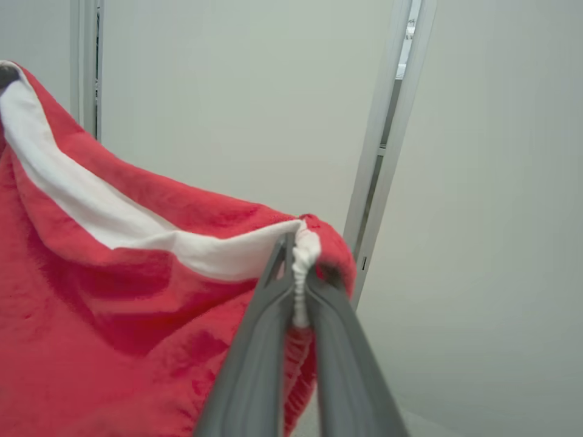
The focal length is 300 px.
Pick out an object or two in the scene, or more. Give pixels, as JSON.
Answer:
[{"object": "garment", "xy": [101, 286]}]

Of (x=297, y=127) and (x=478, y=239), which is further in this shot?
(x=297, y=127)

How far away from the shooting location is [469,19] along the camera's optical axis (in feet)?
1.850

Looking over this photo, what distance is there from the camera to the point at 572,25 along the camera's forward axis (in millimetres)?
498

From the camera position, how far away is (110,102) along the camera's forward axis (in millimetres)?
1036

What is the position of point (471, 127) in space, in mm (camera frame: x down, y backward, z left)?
(-182, -596, -361)

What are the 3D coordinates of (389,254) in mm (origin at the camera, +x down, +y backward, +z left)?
(85, -709, -232)

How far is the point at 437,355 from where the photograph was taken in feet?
2.284

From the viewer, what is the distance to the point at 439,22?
58.7 centimetres

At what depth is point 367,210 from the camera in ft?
2.378

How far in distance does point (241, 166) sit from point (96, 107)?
655 millimetres

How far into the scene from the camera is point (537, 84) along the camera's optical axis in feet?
1.761

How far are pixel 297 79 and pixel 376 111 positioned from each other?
8.36 inches

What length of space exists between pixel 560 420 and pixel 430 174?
58.5 centimetres

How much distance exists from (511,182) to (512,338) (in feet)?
1.073

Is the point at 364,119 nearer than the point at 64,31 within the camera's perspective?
Yes

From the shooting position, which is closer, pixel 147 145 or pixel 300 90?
pixel 300 90

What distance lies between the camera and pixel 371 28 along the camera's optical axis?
2.108 feet
